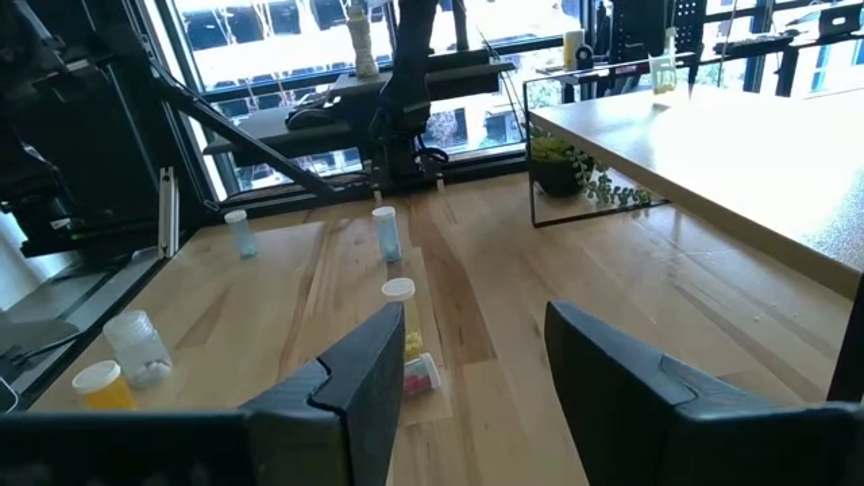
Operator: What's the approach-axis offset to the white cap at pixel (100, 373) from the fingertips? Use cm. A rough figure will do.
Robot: 16 centimeters
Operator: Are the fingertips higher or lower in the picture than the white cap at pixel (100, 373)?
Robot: higher
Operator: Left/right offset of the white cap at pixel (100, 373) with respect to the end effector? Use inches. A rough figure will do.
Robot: 10 inches to the left
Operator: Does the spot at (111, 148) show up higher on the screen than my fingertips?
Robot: yes
